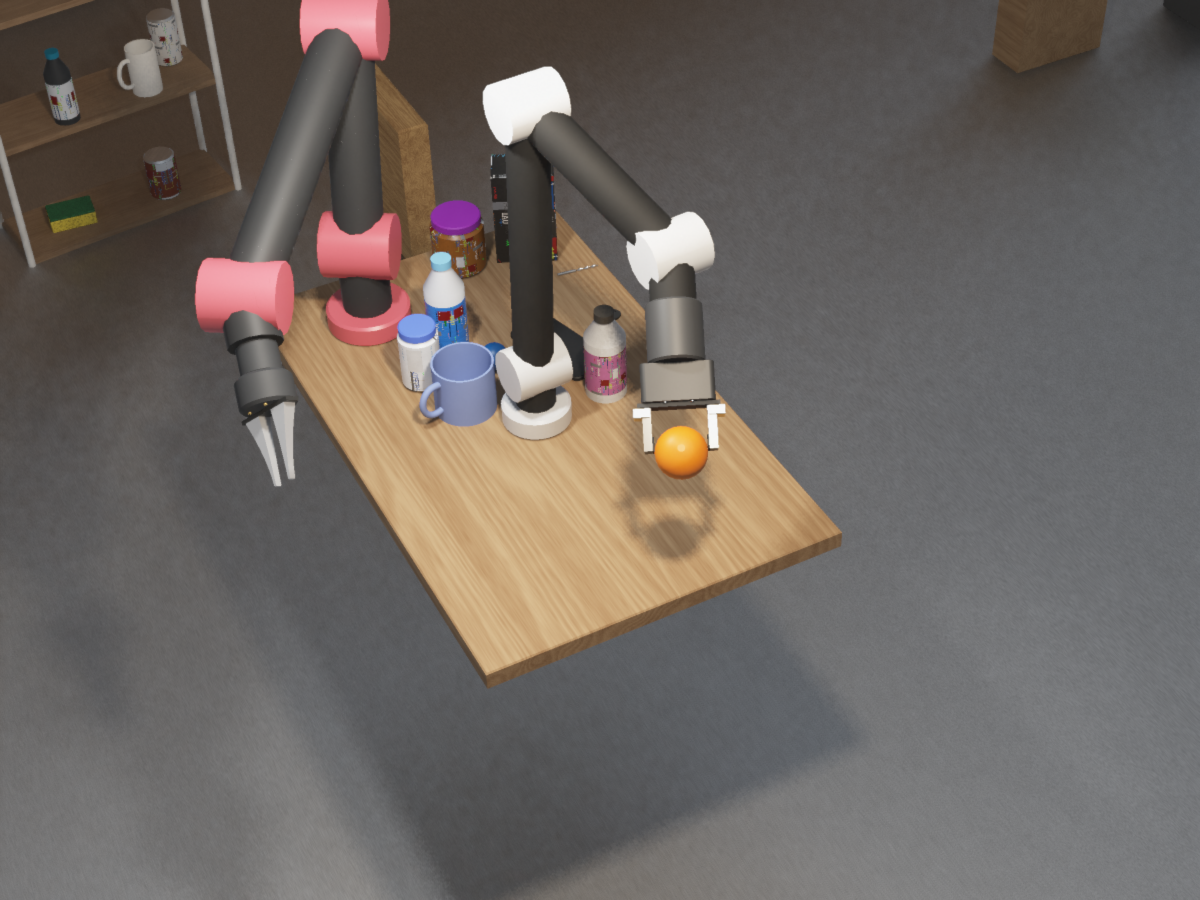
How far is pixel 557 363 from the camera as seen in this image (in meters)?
2.690

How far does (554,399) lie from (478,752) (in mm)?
865

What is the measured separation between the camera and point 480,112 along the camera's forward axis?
4901 millimetres

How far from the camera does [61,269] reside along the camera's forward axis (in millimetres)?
4440

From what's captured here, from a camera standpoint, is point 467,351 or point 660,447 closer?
point 660,447

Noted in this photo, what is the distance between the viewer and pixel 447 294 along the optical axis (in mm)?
2805

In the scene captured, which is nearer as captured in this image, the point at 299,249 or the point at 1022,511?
the point at 1022,511

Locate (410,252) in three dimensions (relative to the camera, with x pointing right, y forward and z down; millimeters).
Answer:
(-434, 4376, -453)

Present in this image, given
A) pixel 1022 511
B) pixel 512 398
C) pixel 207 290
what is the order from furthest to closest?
pixel 1022 511 > pixel 512 398 > pixel 207 290

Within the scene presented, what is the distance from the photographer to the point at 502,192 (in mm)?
2976

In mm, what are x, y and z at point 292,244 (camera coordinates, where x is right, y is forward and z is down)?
(-416, 2580, -278)

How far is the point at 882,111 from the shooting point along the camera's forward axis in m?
4.857

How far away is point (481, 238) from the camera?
9.876 ft

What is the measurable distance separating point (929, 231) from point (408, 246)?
1.214 metres

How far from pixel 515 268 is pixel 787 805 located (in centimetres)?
117.1

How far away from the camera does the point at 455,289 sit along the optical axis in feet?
9.216

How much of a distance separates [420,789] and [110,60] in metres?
2.668
